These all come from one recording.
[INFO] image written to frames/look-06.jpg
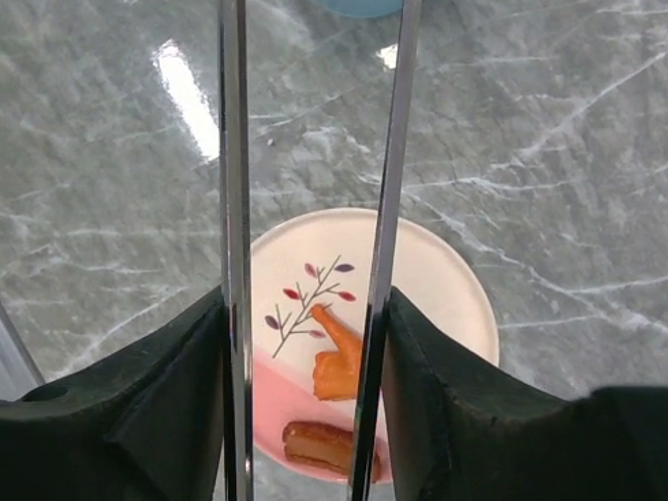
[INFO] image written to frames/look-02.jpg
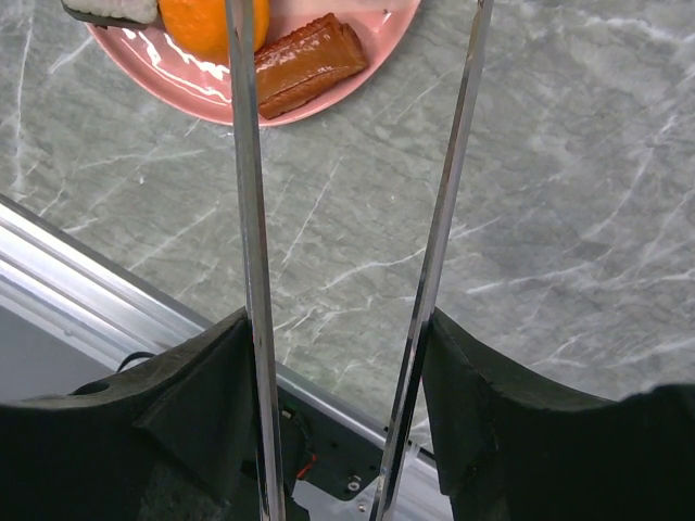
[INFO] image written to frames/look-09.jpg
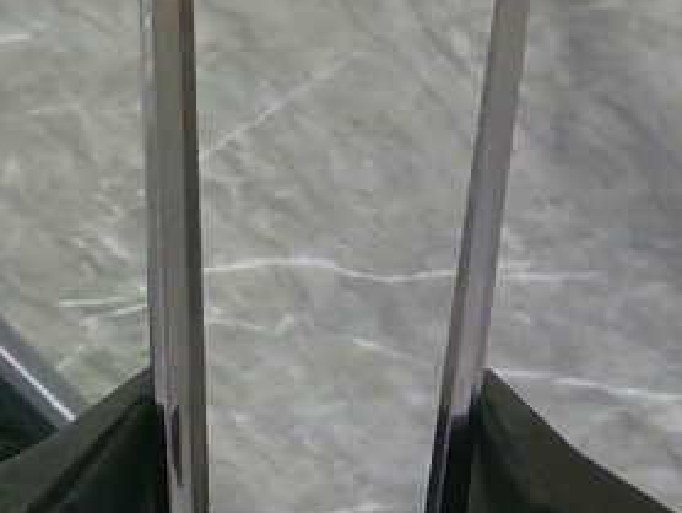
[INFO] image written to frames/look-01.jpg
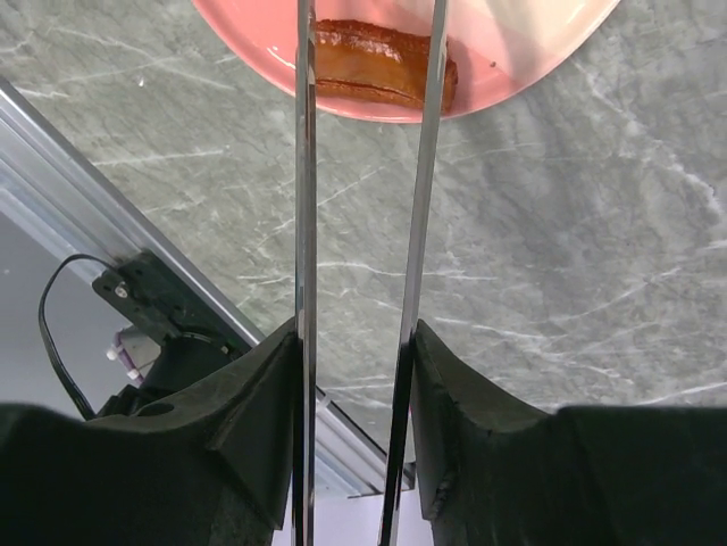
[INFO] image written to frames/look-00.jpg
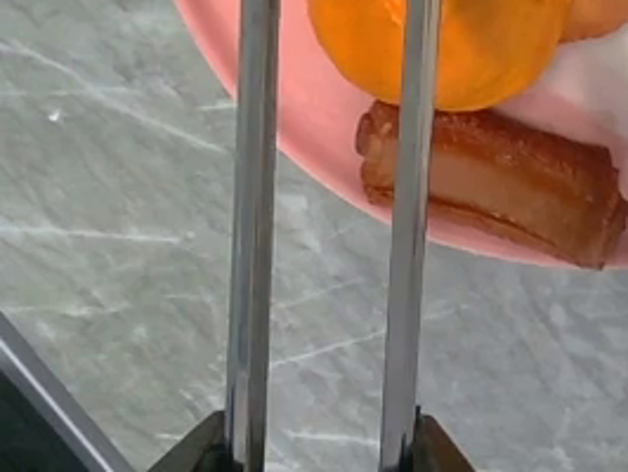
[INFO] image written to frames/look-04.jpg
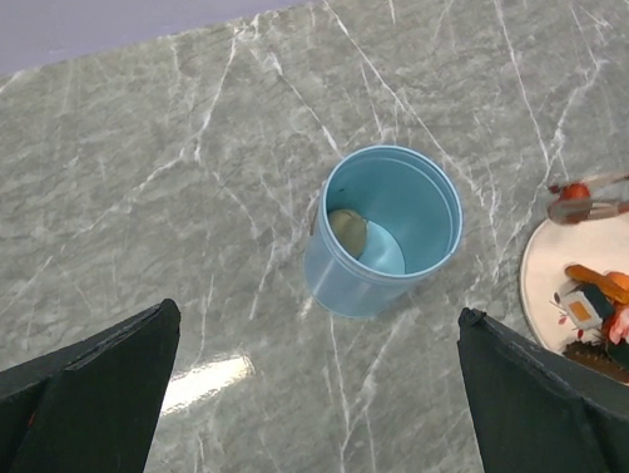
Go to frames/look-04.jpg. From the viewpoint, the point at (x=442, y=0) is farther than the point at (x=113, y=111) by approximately 11 cm.
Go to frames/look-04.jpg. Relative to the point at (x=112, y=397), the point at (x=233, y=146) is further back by 43 cm.
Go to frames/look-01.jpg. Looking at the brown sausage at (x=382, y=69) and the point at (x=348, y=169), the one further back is the point at (x=348, y=169).
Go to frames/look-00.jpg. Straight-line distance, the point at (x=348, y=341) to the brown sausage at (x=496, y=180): 10 cm.
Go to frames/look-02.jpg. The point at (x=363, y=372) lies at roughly 34 cm from the camera.
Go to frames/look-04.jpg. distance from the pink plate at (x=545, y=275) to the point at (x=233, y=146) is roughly 36 cm
